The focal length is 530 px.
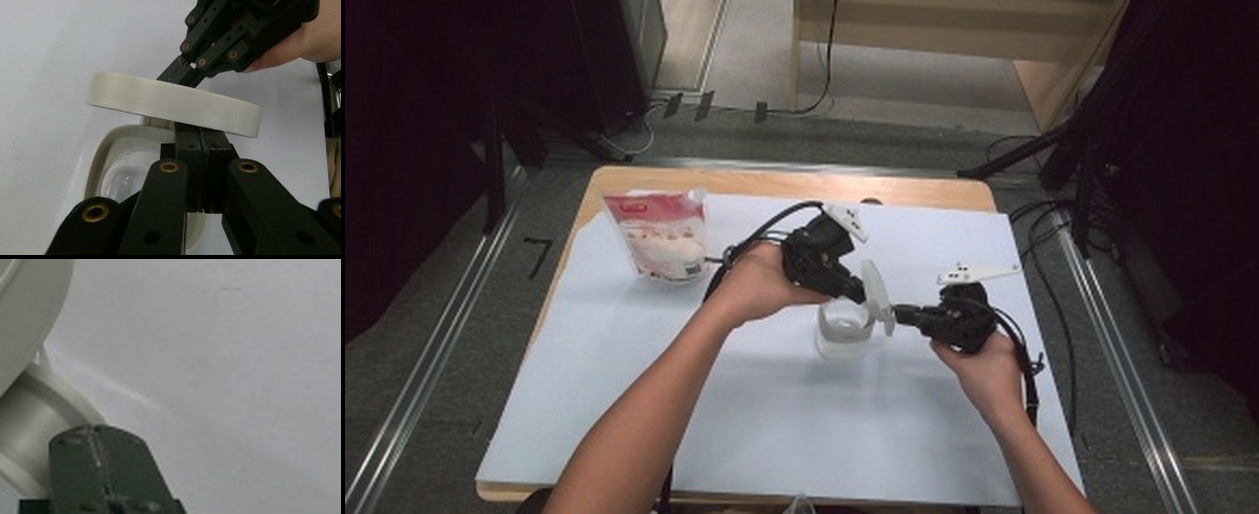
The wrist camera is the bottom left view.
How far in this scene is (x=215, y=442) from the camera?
0.194 m

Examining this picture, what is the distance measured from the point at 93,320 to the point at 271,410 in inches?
3.33

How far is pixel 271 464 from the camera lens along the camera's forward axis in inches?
7.41

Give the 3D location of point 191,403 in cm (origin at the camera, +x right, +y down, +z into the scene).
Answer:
(0.7, 0.7, 20.5)

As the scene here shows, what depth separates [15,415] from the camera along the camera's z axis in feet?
0.323

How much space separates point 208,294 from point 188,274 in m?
0.015

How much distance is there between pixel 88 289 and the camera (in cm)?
24.5

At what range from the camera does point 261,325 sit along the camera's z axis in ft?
0.738

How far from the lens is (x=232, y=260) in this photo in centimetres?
24.9

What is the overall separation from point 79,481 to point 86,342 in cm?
14.7

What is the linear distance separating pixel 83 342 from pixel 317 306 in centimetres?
9.3

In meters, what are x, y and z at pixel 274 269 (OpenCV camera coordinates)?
(0.041, -0.048, 0.243)

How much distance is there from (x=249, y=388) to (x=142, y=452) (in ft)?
0.365

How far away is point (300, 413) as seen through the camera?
20.0 centimetres

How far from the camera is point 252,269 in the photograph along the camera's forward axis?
244 millimetres

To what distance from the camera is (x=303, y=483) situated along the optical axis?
0.184 m

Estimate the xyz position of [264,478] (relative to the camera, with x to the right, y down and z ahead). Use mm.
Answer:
(30, 31, 185)
